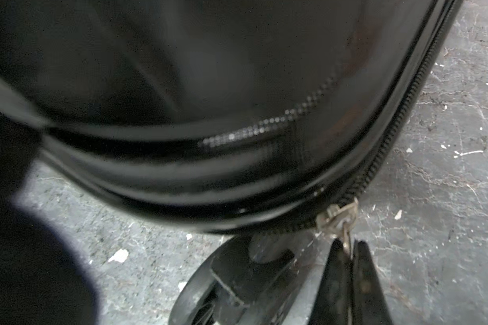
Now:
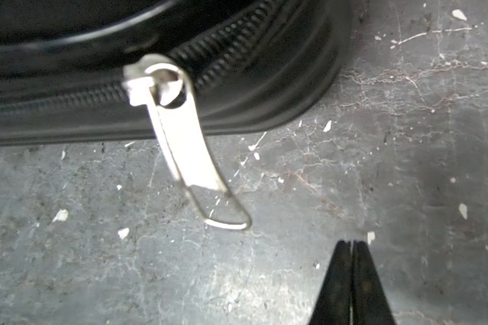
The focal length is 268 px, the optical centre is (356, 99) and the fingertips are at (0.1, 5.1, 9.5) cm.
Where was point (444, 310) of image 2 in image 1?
out of view
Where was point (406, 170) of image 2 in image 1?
[468, 270]
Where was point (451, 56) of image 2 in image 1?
out of view
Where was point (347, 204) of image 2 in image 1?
[414, 293]
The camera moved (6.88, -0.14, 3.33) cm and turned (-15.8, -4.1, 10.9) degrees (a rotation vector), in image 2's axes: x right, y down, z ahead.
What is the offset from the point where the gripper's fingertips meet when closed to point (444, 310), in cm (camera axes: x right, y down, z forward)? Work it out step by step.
In image 1: out of view, so can't triangulate
Estimated depth: about 13.1 cm
Right of the camera: about 4.3 cm
Down from the camera: about 9.6 cm
Offset = (right, down, depth) - fingertips = (4.3, 9.6, 13.1) - (0.1, 5.1, 9.5) = (4.2, 4.5, 3.6) cm
Between the fingers? no
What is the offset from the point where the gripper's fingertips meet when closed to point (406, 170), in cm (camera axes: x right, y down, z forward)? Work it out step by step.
In image 1: (468, 270)
Lens distortion: small
Corrected for the turn = (468, 270) rotated by (15.8, 4.1, -10.9) degrees = (499, 161)
Disparity in x = 499 - 406 = 93 px
Pixels from centre = 499 - 356 = 143 px
Depth = (focal length * move right - pixels from centre * move ahead) / disparity = (268 * 6.88 - 143 * 3.33) / 93 = (1843.84 - 476.19) / 93 = 1367.65 / 93 = 14.7 cm
Right of the camera: about 2.7 cm
Down from the camera: about 3.6 cm
Offset = (right, down, depth) - fingertips = (2.7, 3.6, 14.7) - (0.1, 5.1, 9.5) = (2.6, -1.5, 5.2) cm
Between the fingers? no
